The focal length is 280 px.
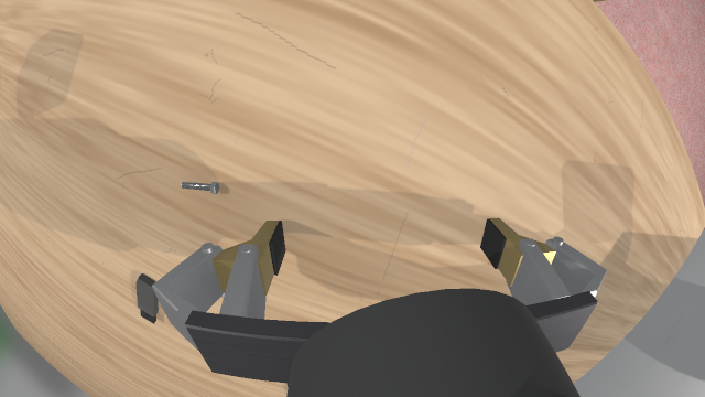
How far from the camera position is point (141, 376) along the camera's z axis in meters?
0.215

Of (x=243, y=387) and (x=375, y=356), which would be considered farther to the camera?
(x=243, y=387)

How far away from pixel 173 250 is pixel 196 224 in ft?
0.090

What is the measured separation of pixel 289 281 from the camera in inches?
5.16

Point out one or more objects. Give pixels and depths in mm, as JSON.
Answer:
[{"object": "USB stick", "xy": [147, 298], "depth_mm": 136}, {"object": "bolt", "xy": [202, 186], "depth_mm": 106}]

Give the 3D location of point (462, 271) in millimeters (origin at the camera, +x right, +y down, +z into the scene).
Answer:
(54, 36, 127)

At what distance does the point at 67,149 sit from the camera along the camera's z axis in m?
0.101

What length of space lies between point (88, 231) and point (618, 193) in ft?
1.064

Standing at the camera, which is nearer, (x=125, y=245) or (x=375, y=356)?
(x=375, y=356)

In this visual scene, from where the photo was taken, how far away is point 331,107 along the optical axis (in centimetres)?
9.6

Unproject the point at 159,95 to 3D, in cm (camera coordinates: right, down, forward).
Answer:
(-8.1, -4.3, 9.3)

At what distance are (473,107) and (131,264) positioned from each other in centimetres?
20.2

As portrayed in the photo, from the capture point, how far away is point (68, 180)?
0.110 m

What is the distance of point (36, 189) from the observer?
11.3 centimetres

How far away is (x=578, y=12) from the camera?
0.236 ft

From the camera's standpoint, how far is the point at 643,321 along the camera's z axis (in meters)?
0.207

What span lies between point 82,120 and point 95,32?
47mm
